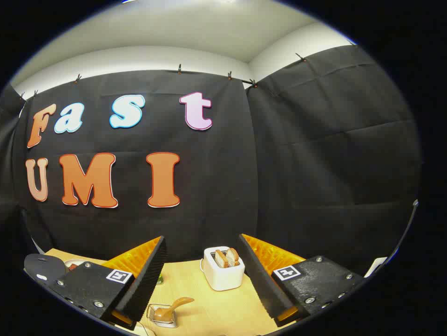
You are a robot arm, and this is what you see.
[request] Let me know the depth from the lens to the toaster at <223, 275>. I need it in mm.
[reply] Depth: 378 millimetres.
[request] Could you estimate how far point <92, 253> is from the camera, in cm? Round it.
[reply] It's roughly 46 centimetres from the lens.
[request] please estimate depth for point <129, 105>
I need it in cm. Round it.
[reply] Point <129, 105> sits about 62 centimetres away.
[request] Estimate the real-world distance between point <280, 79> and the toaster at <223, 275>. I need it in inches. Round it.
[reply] Somewhere around 45 inches.
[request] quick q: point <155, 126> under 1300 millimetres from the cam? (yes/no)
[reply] Yes.
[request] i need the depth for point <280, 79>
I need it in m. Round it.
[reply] It's 0.74 metres away.
